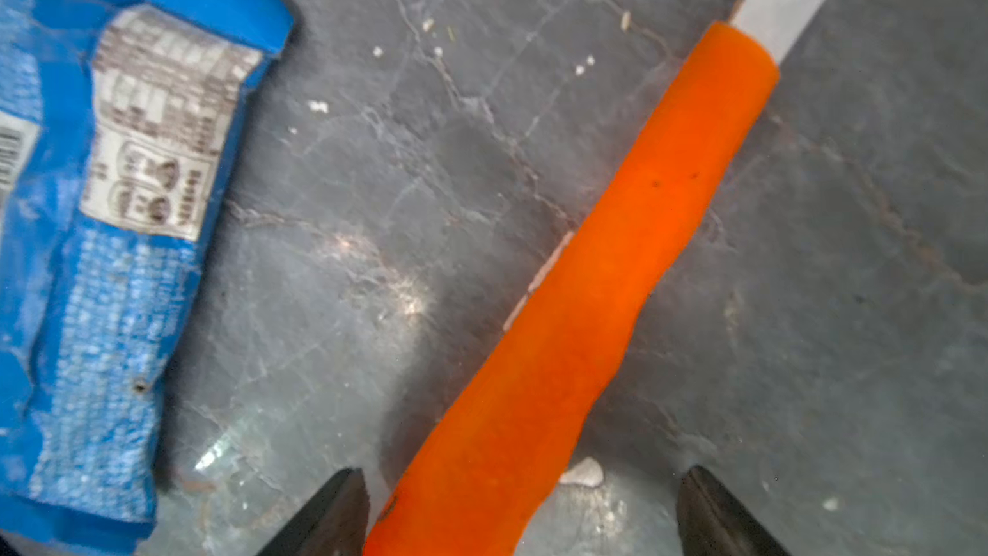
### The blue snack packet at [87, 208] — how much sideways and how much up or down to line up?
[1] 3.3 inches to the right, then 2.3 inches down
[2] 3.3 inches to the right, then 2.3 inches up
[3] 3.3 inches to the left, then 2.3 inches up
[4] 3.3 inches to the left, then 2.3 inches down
[3]

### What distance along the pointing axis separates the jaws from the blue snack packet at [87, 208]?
0.5 inches

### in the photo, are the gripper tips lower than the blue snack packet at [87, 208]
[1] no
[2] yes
[2]

